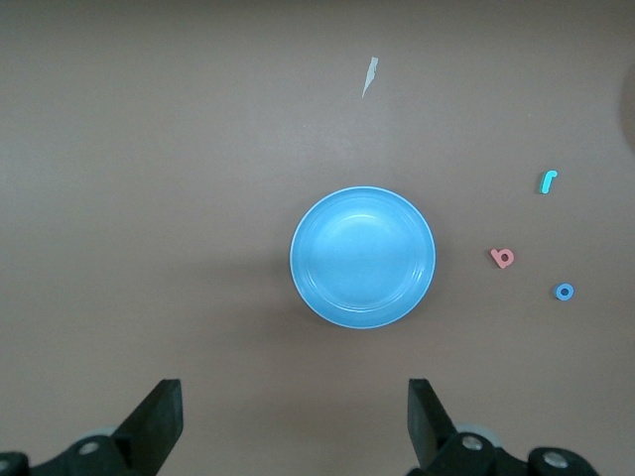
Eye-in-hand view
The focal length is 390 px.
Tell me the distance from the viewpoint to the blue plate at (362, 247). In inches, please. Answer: 21.4
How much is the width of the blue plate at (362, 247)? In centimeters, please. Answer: 19.8
